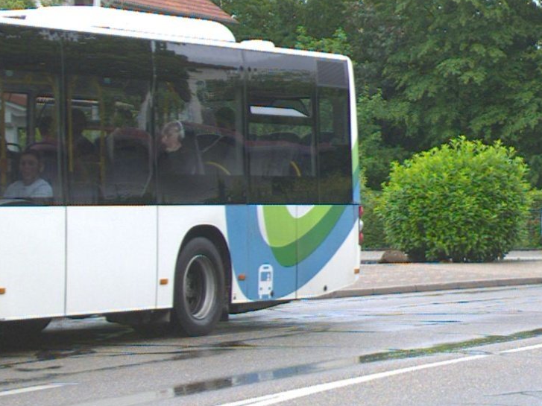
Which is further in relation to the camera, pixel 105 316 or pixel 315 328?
pixel 315 328

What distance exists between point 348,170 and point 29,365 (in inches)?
248

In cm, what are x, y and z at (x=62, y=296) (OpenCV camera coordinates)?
(-173, 78, 2127)

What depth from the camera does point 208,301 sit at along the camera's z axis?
23326 millimetres

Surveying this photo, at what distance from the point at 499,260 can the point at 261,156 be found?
1516 centimetres

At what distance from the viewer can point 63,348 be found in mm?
22243

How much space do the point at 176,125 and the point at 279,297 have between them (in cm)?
318

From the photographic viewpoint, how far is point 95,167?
2462 centimetres

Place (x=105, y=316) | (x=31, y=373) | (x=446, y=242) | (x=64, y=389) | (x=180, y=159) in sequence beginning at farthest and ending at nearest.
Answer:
(x=446, y=242)
(x=180, y=159)
(x=105, y=316)
(x=31, y=373)
(x=64, y=389)

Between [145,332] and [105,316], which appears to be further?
[145,332]

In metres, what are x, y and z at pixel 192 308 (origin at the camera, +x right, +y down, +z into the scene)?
(-0.71, 0.95, 23.10)

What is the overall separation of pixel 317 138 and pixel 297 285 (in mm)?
2394

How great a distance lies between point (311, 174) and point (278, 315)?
223 cm

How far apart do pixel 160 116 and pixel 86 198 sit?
5.15m

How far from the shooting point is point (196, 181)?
917 inches

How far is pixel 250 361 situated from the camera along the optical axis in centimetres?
2017

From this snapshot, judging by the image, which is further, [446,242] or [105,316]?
[446,242]

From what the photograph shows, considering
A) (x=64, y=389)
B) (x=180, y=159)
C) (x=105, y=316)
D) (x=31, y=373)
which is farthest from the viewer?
(x=180, y=159)

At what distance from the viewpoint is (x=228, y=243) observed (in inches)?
939

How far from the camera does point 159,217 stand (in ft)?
74.0

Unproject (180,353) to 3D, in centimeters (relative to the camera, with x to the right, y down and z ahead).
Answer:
(-74, 123, 2110)

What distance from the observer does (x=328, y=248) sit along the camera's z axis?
25300 millimetres

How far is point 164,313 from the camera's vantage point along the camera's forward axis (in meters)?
23.3
